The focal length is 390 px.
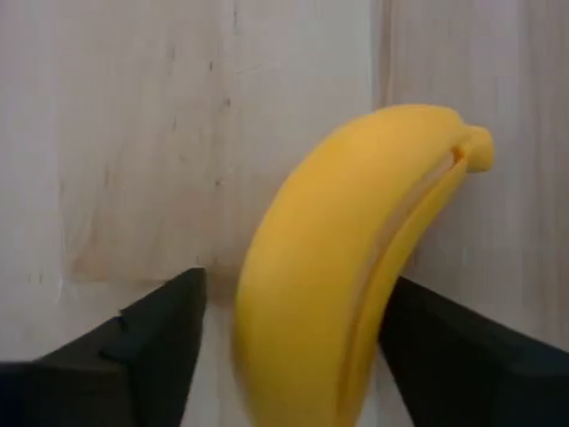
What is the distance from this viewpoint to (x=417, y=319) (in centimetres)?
8.2

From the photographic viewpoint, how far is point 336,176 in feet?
0.270

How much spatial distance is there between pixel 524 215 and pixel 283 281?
82mm

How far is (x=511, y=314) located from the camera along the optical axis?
11.9 centimetres

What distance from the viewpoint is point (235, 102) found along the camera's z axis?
4.03 inches

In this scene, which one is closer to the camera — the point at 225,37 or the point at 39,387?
the point at 39,387

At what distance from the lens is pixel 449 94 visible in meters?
0.112

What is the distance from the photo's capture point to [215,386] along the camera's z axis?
106mm

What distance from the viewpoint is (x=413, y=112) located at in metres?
0.089

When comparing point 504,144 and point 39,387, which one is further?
point 504,144

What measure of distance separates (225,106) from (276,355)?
6.4cm

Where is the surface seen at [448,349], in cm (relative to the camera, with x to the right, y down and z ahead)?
(3.0, 2.5, 7.2)

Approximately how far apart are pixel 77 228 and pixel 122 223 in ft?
0.039

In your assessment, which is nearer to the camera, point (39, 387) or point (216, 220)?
point (39, 387)

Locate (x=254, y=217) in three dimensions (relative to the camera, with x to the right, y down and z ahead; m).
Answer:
(-0.008, 0.001, 0.103)

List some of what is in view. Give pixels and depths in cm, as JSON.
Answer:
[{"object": "banana", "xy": [345, 261], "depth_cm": 7.9}]

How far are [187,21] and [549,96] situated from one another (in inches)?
4.11

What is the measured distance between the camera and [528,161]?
11.7 cm
